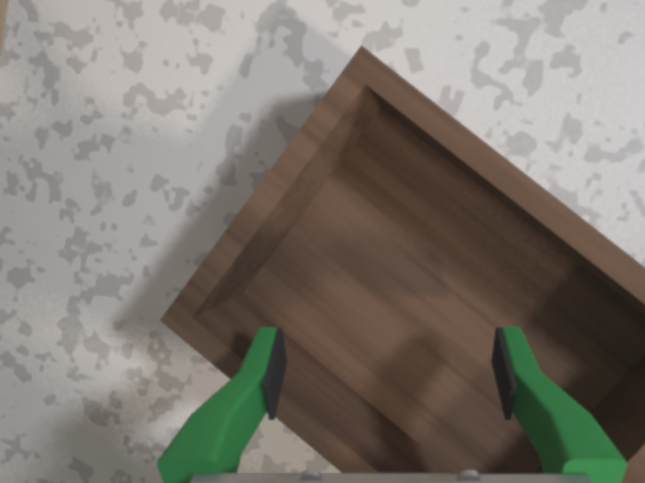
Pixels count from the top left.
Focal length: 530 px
Query: Which of pixel (26,369) and the tray at (431,295) is the camera farther from?
Result: pixel (26,369)
Query: Can you tell how far pixel (26,289) is from the camera? [mm] No need to be exact. Say it as you would aloud.
Result: two hundred thirty-seven millimetres
Query: Camera-to-pixel (379,19) range? [mm] No need to be exact. Say it as you would aloud.
Result: one hundred ninety-four millimetres
Query: How far is it from the tray at (431,295) over to pixel (106,53)? [mm] No need to be exact. Say it as you would aloud.
Result: one hundred fifty-seven millimetres
Query: depth of pixel (106,53)
[mm] No need to be exact. Say it as you would aloud.
Result: two hundred twenty millimetres
